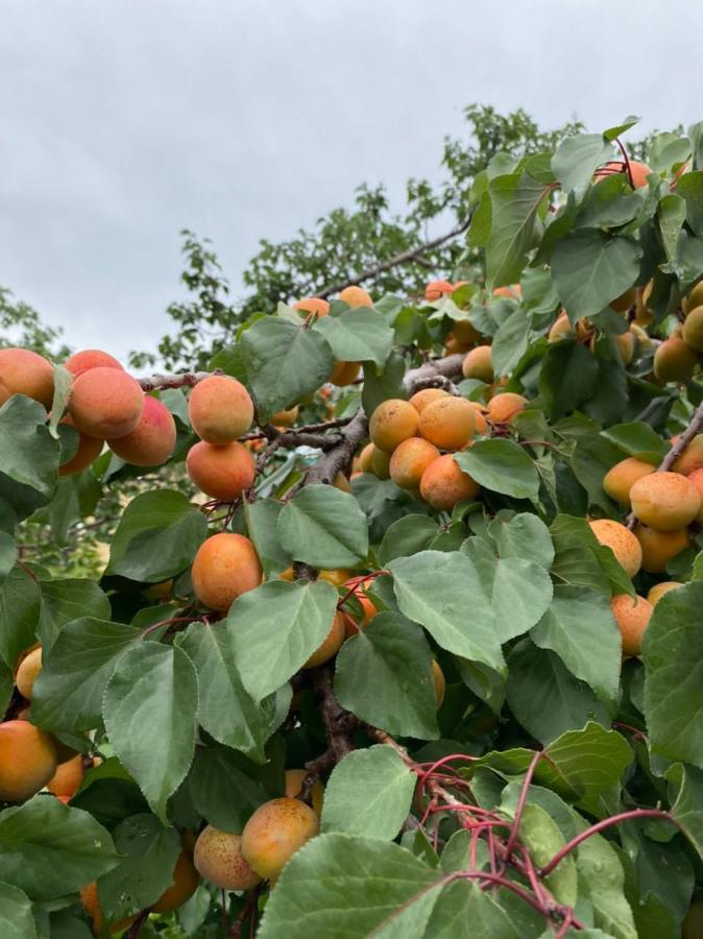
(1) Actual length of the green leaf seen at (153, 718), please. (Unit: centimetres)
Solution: 9.2 centimeters
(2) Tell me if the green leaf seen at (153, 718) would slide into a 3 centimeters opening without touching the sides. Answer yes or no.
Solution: no
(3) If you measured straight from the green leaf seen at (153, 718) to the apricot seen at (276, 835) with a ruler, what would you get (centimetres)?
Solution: 9.0 centimeters
